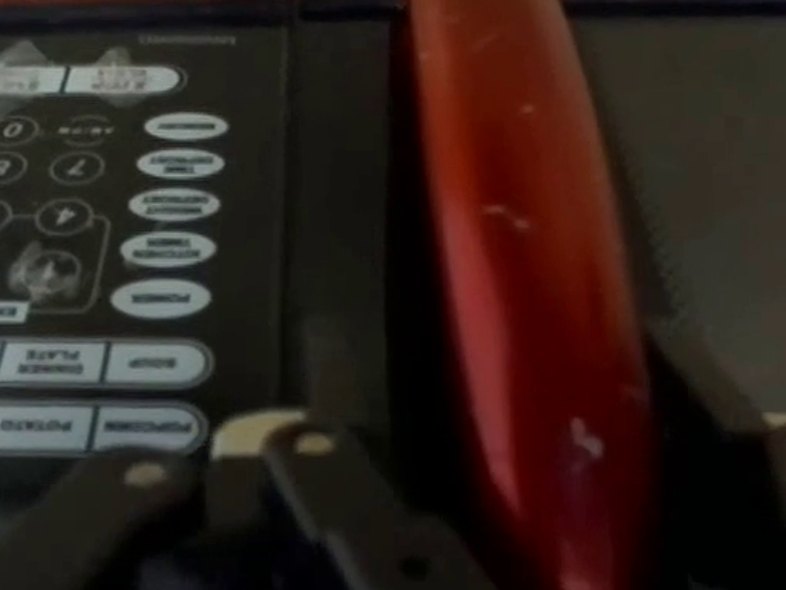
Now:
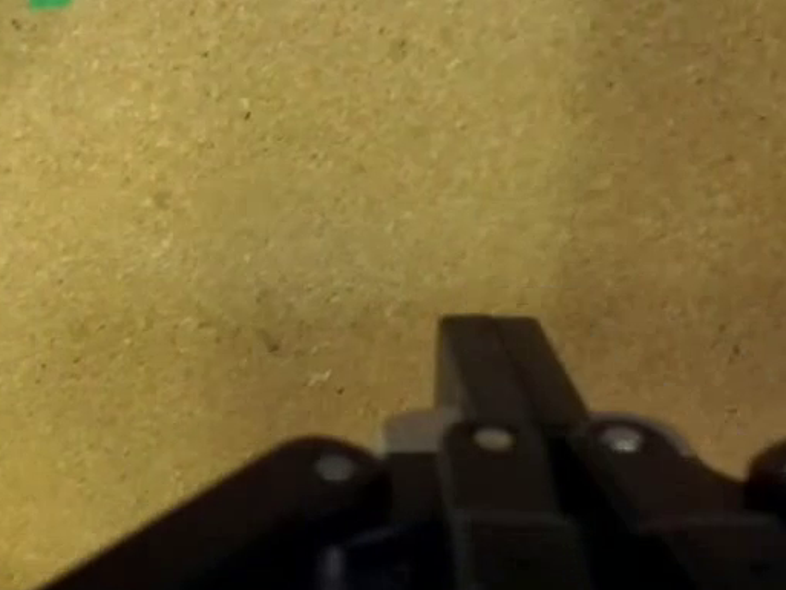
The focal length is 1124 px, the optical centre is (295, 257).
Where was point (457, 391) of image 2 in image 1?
on the gripper
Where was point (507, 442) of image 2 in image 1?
on the gripper
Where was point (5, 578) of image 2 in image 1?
out of view
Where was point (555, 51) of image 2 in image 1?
out of view
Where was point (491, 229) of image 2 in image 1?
out of view
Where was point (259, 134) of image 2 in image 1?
out of view
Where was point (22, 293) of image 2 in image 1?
out of view
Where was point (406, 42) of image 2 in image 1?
out of view
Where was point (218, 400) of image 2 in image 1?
out of view
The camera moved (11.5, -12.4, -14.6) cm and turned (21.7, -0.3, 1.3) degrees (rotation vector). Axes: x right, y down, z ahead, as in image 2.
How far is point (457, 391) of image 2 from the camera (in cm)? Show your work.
Same point in image 1: it moves with the camera, so can't triangulate
Estimated depth ≈ 14.9 cm
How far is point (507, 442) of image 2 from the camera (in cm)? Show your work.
Same point in image 1: it moves with the camera, so can't triangulate
Estimated depth ≈ 12.7 cm
